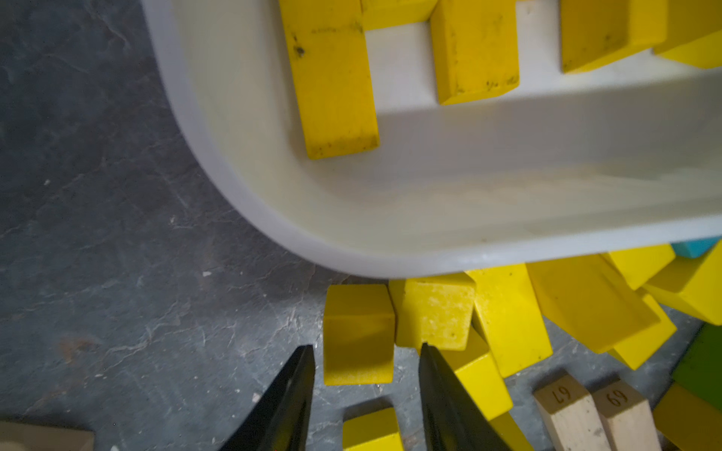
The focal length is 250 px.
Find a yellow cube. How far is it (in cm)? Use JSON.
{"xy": [358, 335], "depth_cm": 10.1}
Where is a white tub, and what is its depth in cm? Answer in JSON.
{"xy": [273, 222], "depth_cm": 5.6}
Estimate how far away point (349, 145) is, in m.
0.101
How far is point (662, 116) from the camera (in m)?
0.122
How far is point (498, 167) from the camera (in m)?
0.119
